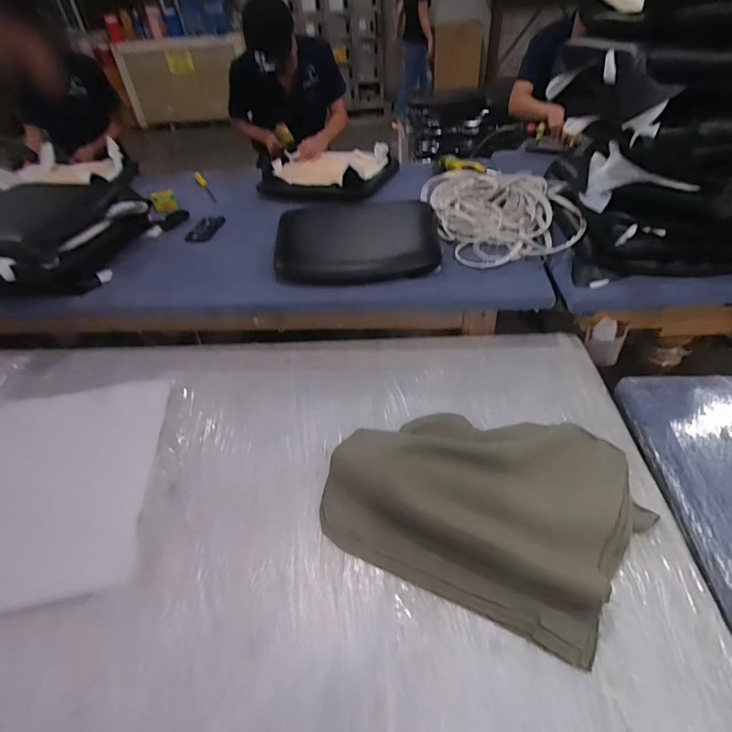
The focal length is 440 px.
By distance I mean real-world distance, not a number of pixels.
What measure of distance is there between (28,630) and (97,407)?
50.7 centimetres

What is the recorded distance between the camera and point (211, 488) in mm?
868

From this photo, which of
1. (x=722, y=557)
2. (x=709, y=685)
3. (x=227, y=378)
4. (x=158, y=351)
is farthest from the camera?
(x=158, y=351)

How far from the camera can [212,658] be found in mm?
655

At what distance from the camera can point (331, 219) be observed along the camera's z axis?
4.522ft

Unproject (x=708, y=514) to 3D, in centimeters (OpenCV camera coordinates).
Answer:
(58.5, 25.3, 74.4)

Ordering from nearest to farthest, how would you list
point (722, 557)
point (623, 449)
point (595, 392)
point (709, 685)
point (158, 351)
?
1. point (709, 685)
2. point (722, 557)
3. point (623, 449)
4. point (595, 392)
5. point (158, 351)

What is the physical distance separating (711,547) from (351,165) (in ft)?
4.381

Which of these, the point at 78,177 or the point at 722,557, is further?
the point at 78,177

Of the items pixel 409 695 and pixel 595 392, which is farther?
pixel 595 392

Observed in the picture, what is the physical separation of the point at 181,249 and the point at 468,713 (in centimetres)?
127.6

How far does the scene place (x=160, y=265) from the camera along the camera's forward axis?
4.005ft

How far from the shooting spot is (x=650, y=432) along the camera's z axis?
0.881 meters

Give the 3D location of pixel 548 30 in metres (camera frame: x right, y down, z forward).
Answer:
(0.755, -1.391, 1.810)

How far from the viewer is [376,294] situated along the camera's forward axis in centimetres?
118.1

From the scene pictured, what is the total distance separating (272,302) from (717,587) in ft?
3.565

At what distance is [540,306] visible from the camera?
104.4 centimetres

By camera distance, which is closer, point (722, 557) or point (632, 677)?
point (632, 677)

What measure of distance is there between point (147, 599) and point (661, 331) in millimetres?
1269

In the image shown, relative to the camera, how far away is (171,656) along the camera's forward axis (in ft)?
2.167

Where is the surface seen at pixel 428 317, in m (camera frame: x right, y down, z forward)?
(0.169, -0.132, 1.175)

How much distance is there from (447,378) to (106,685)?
830 mm

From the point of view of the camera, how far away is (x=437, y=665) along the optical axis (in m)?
0.621
